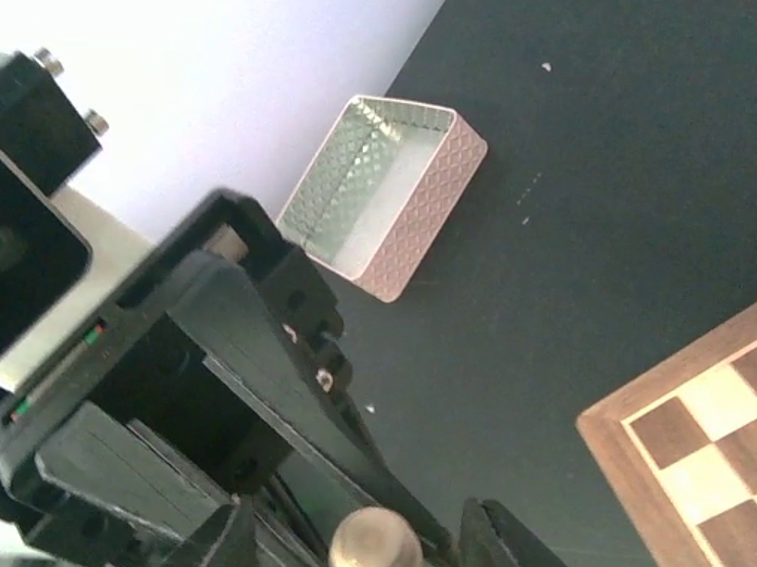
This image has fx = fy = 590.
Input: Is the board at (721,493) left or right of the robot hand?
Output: right
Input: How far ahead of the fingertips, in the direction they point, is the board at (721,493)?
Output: 15.3 cm ahead.
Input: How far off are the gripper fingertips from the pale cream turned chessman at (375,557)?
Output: About 0.8 cm straight-line.
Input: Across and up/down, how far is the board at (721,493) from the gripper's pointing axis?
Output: Go 18.2 cm right and 12.7 cm down.
